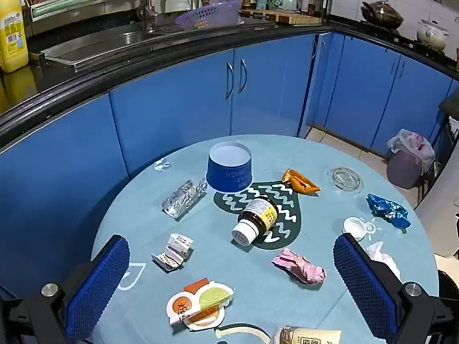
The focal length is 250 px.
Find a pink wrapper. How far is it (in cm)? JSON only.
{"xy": [299, 268], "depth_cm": 27.8}
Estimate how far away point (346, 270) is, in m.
0.094
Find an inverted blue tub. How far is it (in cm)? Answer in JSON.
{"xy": [230, 166], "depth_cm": 38.6}
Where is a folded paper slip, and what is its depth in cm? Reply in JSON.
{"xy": [173, 251], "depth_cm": 30.2}
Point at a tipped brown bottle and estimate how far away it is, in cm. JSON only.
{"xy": [257, 220], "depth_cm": 32.2}
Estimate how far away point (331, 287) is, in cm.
28.1
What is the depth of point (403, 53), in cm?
109.2
